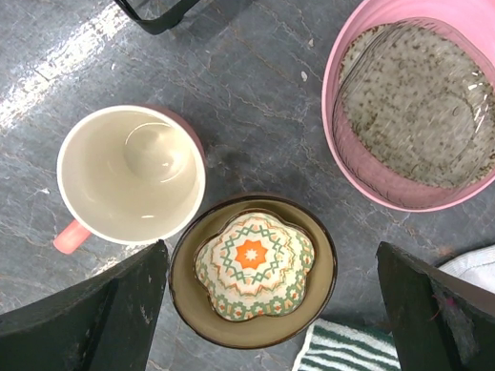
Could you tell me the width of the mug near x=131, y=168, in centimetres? 8.1
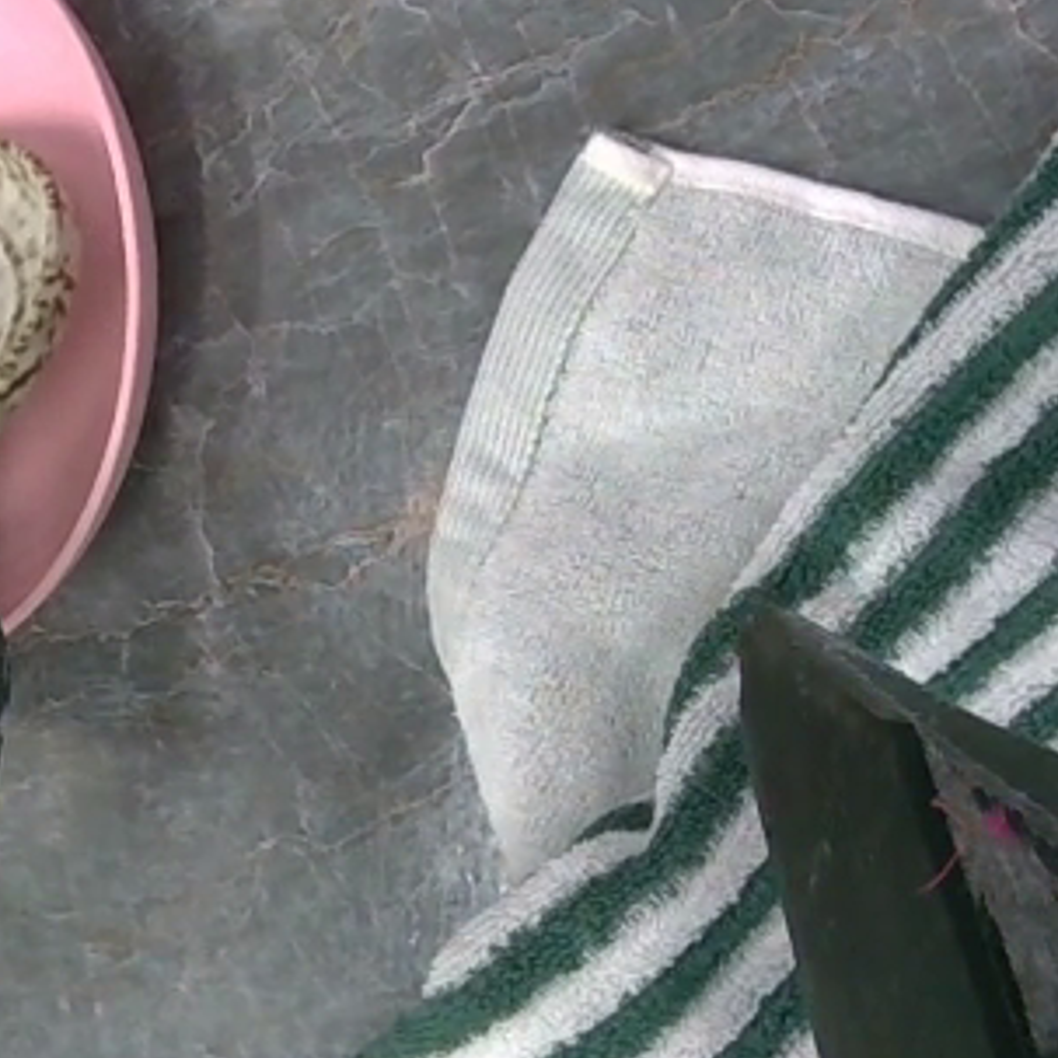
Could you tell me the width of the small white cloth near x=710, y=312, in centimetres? 6.3
